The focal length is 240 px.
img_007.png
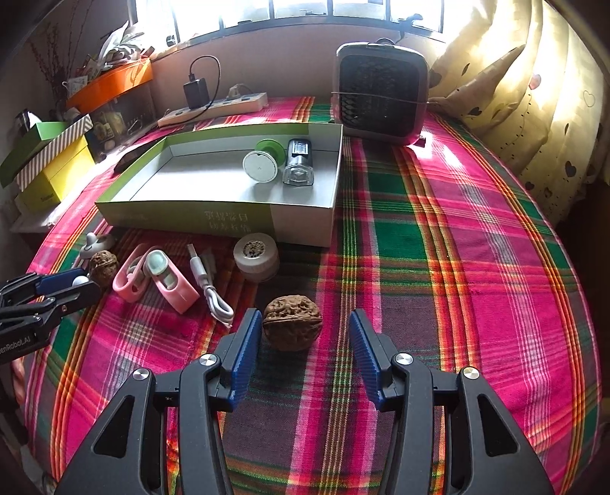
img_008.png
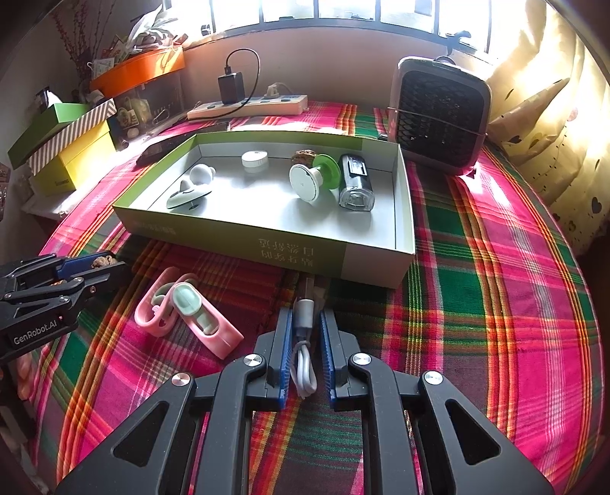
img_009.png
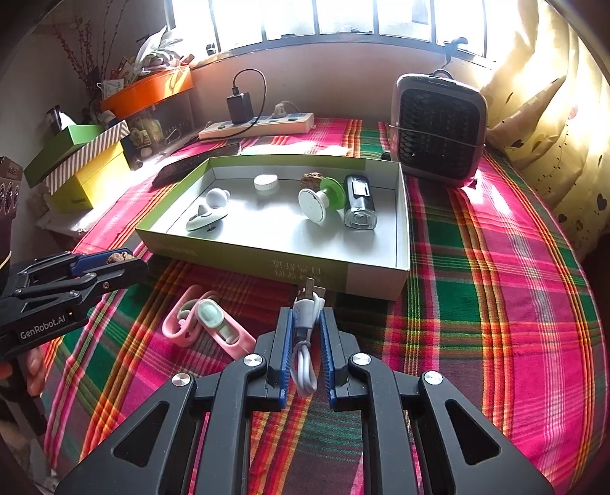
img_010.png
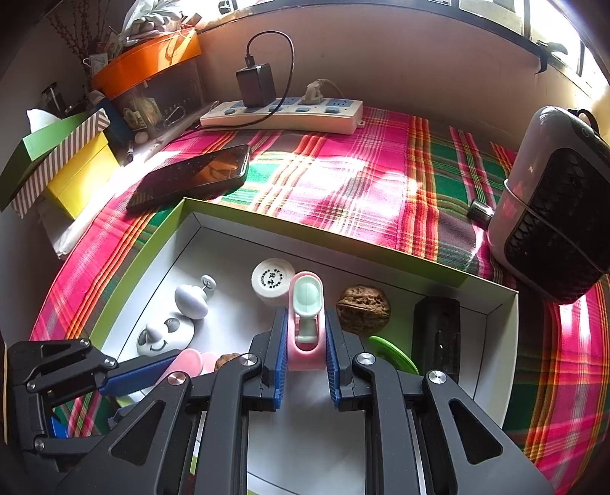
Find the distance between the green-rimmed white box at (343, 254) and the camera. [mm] The distance between the camera and the green-rimmed white box at (343, 254) comes out to 136 millimetres.
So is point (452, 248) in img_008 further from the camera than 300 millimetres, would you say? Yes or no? no
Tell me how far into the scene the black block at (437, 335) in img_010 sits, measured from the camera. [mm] The z-distance from the camera to the black block at (437, 335) in img_010 is 101 millimetres.
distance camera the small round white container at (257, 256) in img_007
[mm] The z-distance from the camera to the small round white container at (257, 256) in img_007 is 136 millimetres.
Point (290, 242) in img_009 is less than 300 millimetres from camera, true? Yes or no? yes
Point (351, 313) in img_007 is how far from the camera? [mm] Relative to the camera, point (351, 313) in img_007 sits at a depth of 110 millimetres.
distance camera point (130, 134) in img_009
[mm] From the lens, point (130, 134) in img_009 is about 465 millimetres away.
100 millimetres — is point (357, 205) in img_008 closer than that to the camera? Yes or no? no
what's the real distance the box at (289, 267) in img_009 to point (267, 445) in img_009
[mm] The direct distance between the box at (289, 267) in img_009 and point (267, 445) in img_009 works out to 115 millimetres.
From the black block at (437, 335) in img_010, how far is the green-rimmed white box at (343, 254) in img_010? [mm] The vector from the black block at (437, 335) in img_010 to the green-rimmed white box at (343, 254) in img_010 has a length of 71 millimetres.
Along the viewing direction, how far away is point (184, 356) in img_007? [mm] Point (184, 356) in img_007 has a depth from the camera of 115 millimetres.
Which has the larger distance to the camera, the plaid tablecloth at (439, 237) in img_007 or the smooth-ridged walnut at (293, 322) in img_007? Of the plaid tablecloth at (439, 237) in img_007 and the smooth-ridged walnut at (293, 322) in img_007, the more distant from the viewpoint is the plaid tablecloth.
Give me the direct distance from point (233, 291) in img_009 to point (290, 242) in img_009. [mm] The vector from point (233, 291) in img_009 to point (290, 242) in img_009 has a length of 65 millimetres.
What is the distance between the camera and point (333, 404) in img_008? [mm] From the lens, point (333, 404) in img_008 is about 65 millimetres away.
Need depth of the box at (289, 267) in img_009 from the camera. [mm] The scene depth at the box at (289, 267) in img_009 is 156 millimetres.
